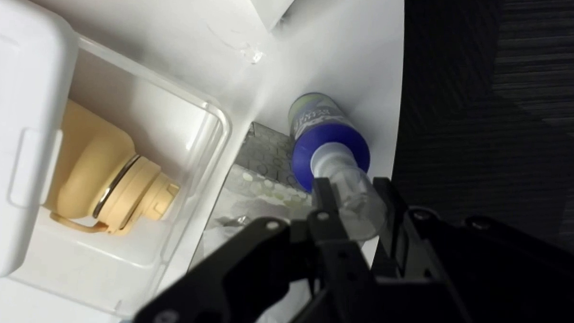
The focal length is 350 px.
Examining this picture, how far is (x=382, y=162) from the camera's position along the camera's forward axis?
37.7cm

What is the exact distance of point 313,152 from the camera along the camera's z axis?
217mm

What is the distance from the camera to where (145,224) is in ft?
1.285

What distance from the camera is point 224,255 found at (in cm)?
10.4

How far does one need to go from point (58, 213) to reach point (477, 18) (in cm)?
113.2

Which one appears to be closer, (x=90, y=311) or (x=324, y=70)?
(x=324, y=70)

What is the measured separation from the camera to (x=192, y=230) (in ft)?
1.296

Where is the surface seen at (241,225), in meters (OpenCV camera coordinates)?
(-0.031, 0.044, 0.237)

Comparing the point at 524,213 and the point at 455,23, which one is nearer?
the point at 455,23

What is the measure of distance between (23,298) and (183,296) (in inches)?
18.37

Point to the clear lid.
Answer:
(361, 216)

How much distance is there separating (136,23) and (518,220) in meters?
1.359

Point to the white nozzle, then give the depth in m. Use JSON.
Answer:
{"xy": [330, 154], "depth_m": 0.199}

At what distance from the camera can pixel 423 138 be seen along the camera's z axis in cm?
112.7

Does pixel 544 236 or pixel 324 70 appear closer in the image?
pixel 324 70

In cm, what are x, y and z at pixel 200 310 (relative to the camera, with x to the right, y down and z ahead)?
(-2.1, 3.6, 8.4)

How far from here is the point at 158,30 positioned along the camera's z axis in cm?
32.7

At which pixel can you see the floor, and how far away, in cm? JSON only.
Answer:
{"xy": [455, 156], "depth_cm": 115.0}

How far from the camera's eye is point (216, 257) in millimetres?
103

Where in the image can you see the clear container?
[183, 109]

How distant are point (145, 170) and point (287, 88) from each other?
15.5cm
